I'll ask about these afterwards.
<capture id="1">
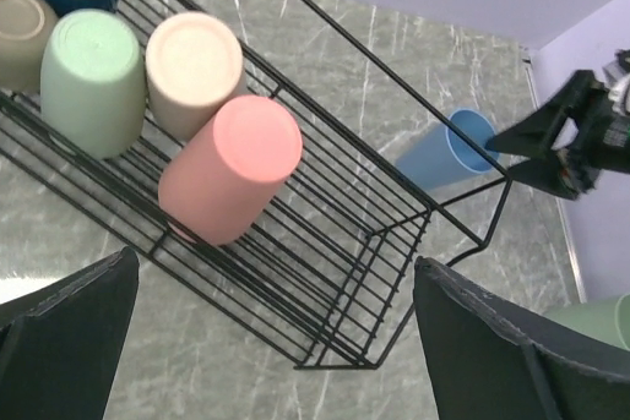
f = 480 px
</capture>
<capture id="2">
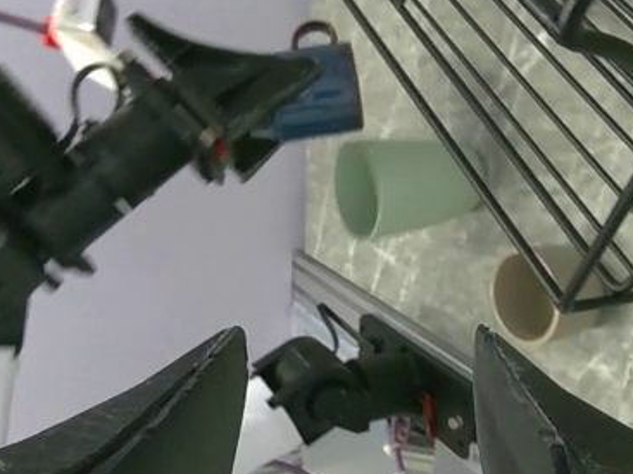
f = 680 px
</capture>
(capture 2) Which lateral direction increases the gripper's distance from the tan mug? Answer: Left
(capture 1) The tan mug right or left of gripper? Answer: Left
